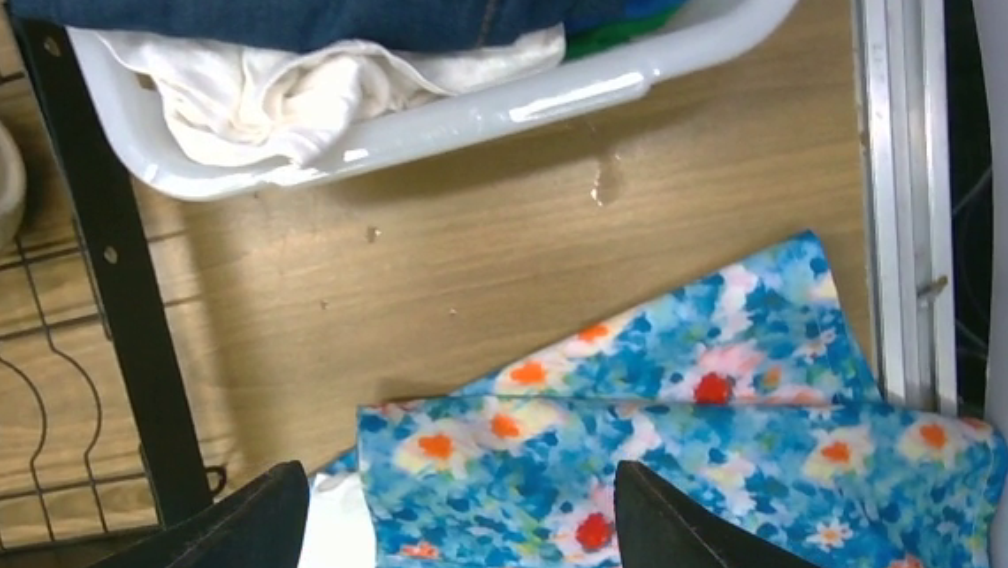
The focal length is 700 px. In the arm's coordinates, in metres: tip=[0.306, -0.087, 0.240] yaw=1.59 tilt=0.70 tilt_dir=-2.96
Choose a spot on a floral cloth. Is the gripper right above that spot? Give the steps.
Floral cloth: at (734, 383)
Spot straight below the gripper: (532, 343)
Offset right in the image ≈ 0.103 m
Offset up in the image ≈ -0.019 m
Image right, in the arm's axes = (cos(yaw), sin(yaw)) = (cos(1.59), sin(1.59)) = (-0.019, 1.000)
Image up, in the arm's axes = (-sin(yaw), cos(yaw)) = (-1.000, -0.019)
Move = offset right × image right + offset up × image up = 0.103 × (-0.019, 1.000) + (-0.019) × (-1.000, -0.019) = (0.017, 0.103) m
New position = tip + move = (0.306, -0.087) + (0.017, 0.103) = (0.323, 0.016) m
Length of the move = √(0.017² + 0.103²) = 0.104 m
Lined up (within 0.02 m)? 0.104 ≥ 0.02, so no
